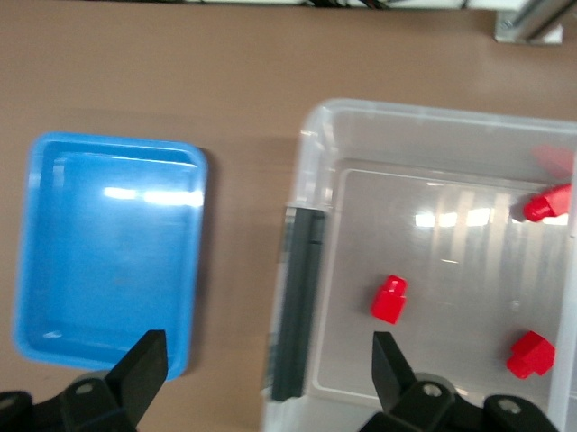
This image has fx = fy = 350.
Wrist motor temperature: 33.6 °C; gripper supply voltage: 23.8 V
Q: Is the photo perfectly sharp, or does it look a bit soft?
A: It looks a bit soft and slightly blurry.
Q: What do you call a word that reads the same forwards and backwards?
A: A word that reads the same both ways is called a palindrome.
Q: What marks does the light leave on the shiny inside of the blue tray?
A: Bright white reflections
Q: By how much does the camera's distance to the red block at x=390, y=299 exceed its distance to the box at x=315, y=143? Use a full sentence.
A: The offset in depth of the red block at x=390, y=299 relative to the box at x=315, y=143 is 12 centimetres.
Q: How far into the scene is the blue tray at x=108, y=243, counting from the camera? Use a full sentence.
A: The blue tray at x=108, y=243 is at a depth of 52 centimetres.
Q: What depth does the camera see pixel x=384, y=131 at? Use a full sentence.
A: Pixel x=384, y=131 appears at a camera distance of 35 centimetres.
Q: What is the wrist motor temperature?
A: The wrist motor temperature is 33.6 °C.
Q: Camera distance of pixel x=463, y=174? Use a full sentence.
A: The estimated depth of pixel x=463, y=174 from the camera is 46 centimetres.
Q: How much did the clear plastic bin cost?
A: I can't tell the price of the bin from a photo.
